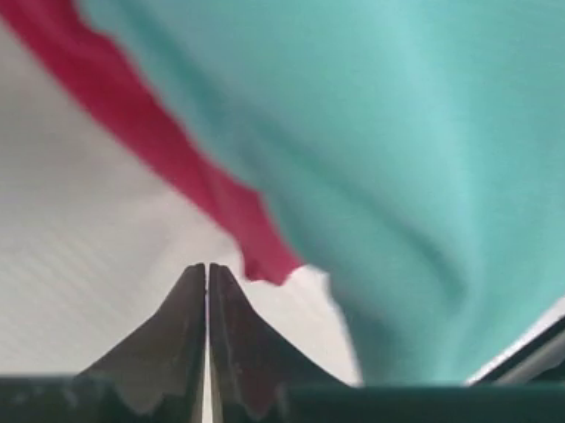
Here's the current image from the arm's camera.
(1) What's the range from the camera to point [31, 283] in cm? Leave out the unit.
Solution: 16.5
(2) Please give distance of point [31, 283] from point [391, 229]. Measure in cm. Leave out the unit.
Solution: 12.1
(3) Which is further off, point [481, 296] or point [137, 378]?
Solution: point [481, 296]
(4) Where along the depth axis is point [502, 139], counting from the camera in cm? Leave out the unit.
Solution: 8.3
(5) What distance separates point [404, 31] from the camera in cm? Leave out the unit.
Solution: 7.1
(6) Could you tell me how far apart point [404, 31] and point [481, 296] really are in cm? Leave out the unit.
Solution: 4.7
